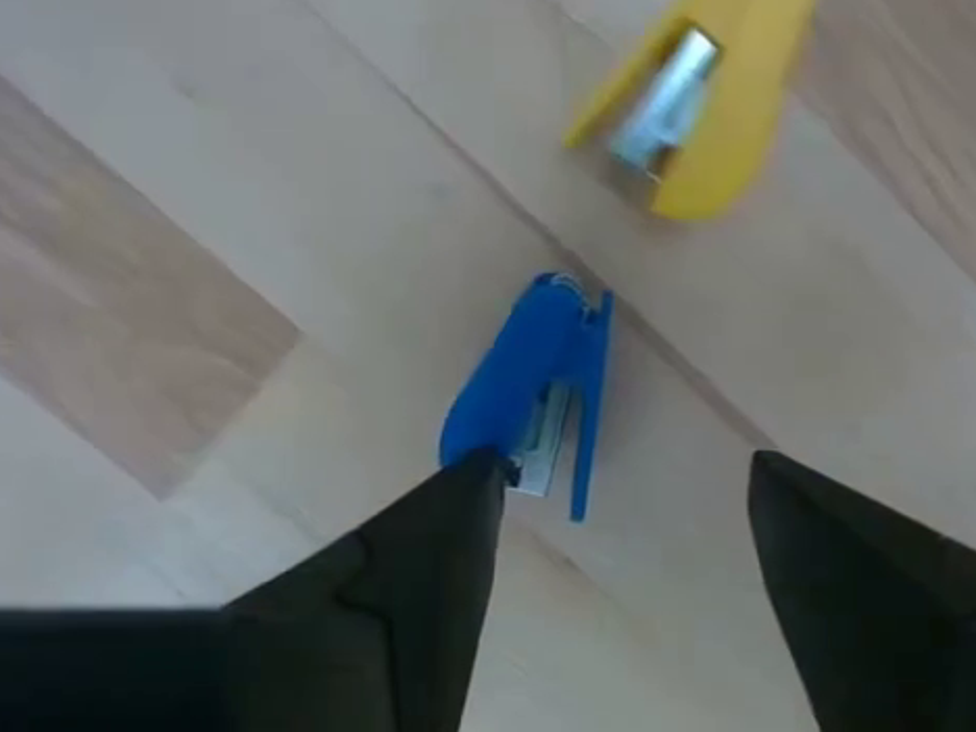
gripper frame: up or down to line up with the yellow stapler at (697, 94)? The gripper should go up.
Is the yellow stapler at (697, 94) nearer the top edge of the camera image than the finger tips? Yep.
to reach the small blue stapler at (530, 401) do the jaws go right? nope
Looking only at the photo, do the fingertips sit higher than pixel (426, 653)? Yep.
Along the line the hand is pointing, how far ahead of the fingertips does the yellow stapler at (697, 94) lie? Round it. Close to 1 cm.
